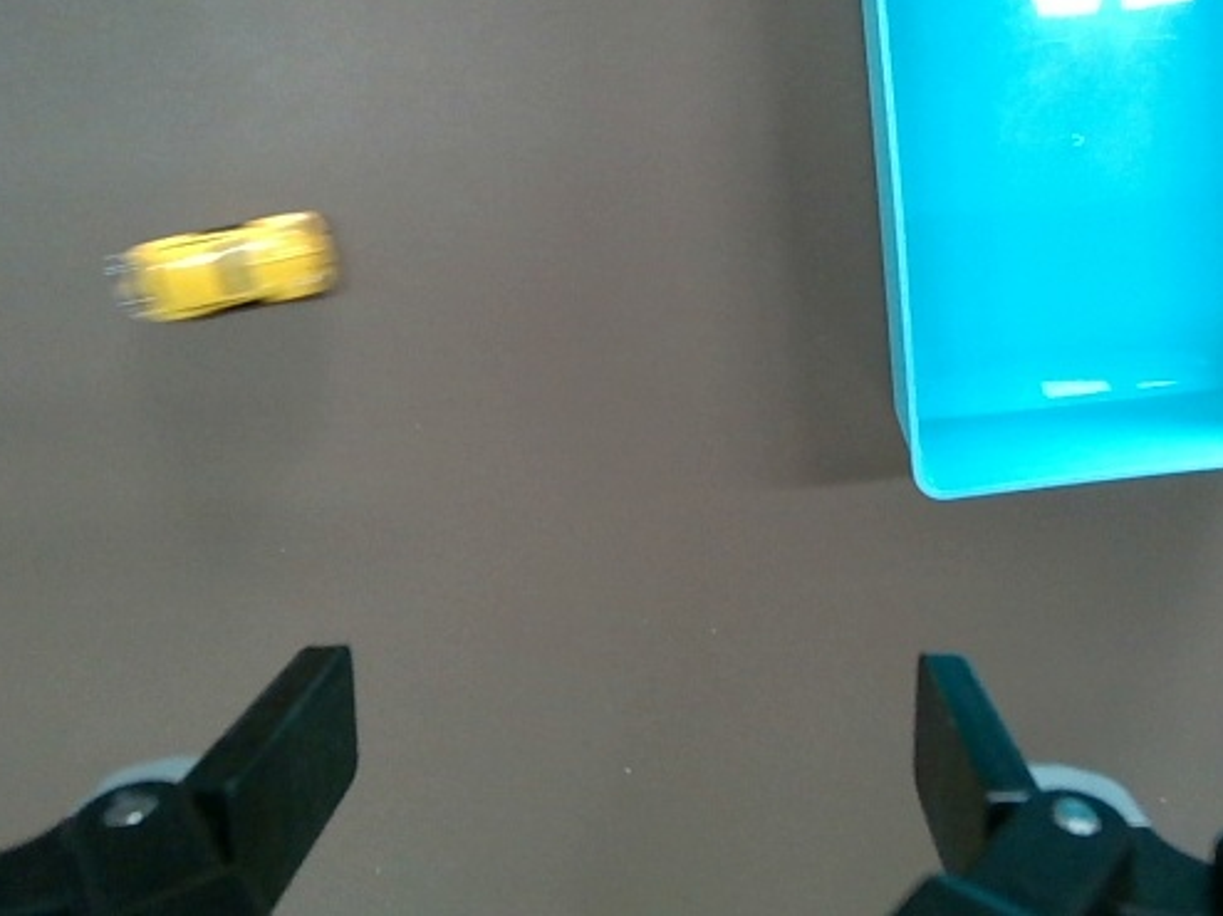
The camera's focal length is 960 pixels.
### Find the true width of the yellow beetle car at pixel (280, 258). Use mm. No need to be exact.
43

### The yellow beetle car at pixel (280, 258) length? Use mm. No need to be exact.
132

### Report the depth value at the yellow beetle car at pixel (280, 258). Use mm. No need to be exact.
534

